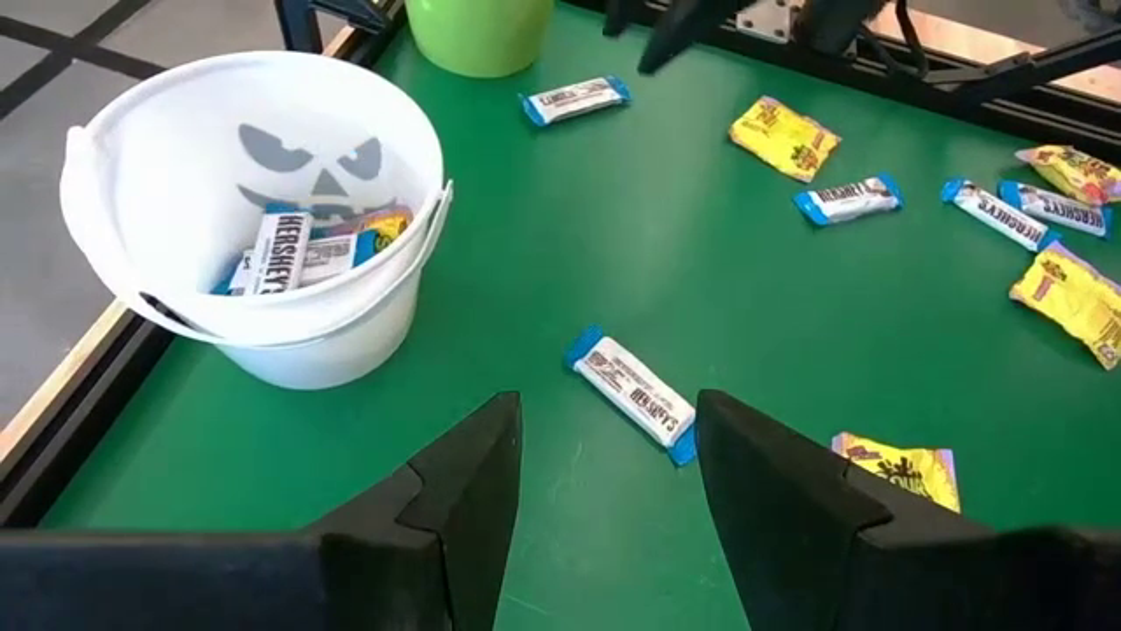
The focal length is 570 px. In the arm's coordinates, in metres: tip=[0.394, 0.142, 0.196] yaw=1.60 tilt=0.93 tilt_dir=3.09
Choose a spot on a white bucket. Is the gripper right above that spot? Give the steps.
White bucket: at (254, 128)
Going straight down, the gripper lands at: (541, 580)
Offset right in the picture ≈ -0.162 m
Offset up in the picture ≈ 0.200 m
Picture right, in the arm's axes = (cos(yaw), sin(yaw)) = (cos(1.60), sin(1.60)) = (-0.029, 1.000)
Picture up, in the arm's axes = (-sin(yaw), cos(yaw)) = (-1.000, -0.029)
Move = offset right · picture right + offset up · picture up = -0.162 · (-0.029, 1.000) + 0.200 · (-1.000, -0.029) = (-0.195, -0.168) m
New position = tip + move = (0.394, 0.142) + (-0.195, -0.168) = (0.199, -0.026) m
Distance to move = √((-0.195)² + (-0.168)²) = 0.257 m
Lined up (within 0.02 m)? 0.257 ≥ 0.02, so no
